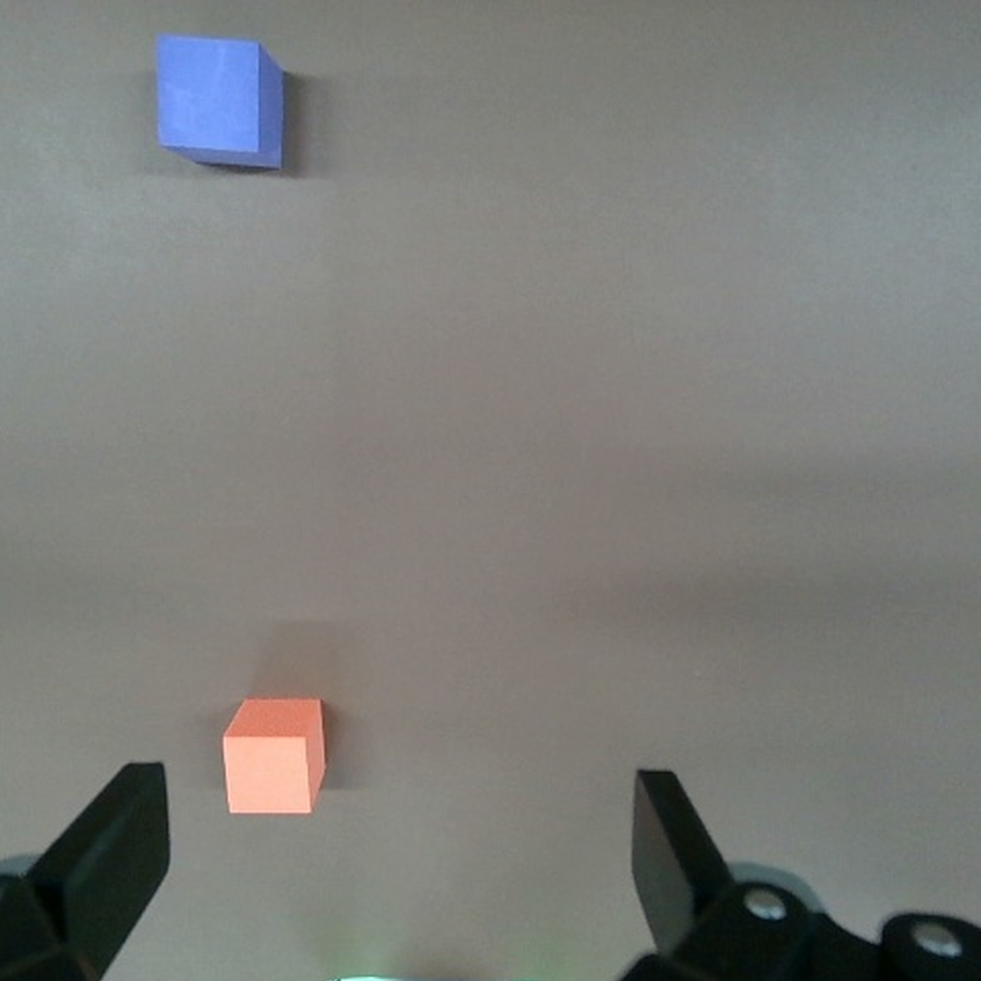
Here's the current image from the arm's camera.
- If the robot kept only the right half of the image, would the orange block seen at [276, 760] still be visible? Format: JSON
- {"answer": "no"}
- If you slide a sheet of paper up over the printed photo from its bottom edge, which of the blue block seen at [220, 83] or the orange block seen at [276, 760] gets hidden first? Format: JSON
- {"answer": "the orange block"}
- Rotate this image 180 degrees: would the blue block seen at [220, 83] then appear lower than the orange block seen at [276, 760]? Format: JSON
- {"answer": "yes"}
